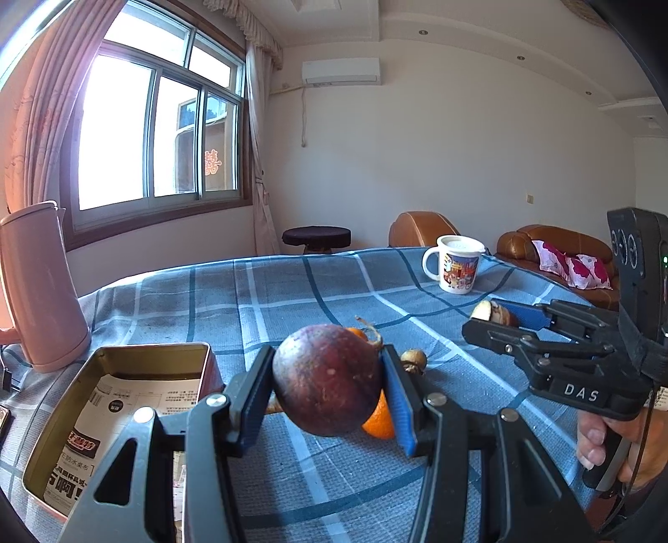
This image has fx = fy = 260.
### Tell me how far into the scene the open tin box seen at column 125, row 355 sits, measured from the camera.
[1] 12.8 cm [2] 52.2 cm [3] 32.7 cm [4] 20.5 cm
4

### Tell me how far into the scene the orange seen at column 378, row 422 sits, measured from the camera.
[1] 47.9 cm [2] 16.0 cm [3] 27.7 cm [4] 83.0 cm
2

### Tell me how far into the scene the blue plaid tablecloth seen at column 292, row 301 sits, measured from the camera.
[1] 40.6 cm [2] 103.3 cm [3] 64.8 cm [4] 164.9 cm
1

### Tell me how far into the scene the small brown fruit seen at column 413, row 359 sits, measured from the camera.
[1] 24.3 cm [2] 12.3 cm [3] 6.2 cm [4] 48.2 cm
1

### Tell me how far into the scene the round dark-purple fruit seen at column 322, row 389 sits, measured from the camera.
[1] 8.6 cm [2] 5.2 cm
1

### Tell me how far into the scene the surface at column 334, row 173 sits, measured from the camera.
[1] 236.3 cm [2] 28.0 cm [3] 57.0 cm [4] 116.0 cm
1

